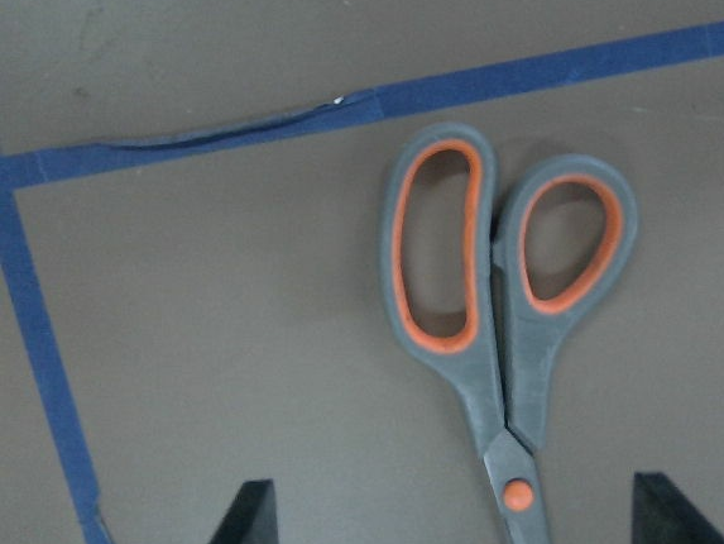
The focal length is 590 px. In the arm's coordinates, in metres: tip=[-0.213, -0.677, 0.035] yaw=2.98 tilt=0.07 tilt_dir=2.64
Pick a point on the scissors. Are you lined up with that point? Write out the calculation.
Scissors: pixel (507, 429)
Where the gripper would land: (436, 435)
Offset right in the image ≈ 0.024 m
Offset up in the image ≈ 0.002 m
Image right, in the arm's axes = (cos(yaw), sin(yaw)) = (cos(2.98), sin(2.98)) = (-0.987, 0.161)
Image up, in the arm's axes = (-sin(yaw), cos(yaw)) = (-0.161, -0.987)
Move = offset right × image right + offset up × image up = 0.024 × (-0.987, 0.161) + 0.002 × (-0.161, -0.987) = (-0.024, 0.002) m
Target = tip + move = (-0.213, -0.677) + (-0.024, 0.002) = (-0.237, -0.675) m
Distance to move = √((-0.024)² + 0.002²) = 0.024 m
Lined up (within 0.02 m)? 0.024 ≥ 0.02, so no
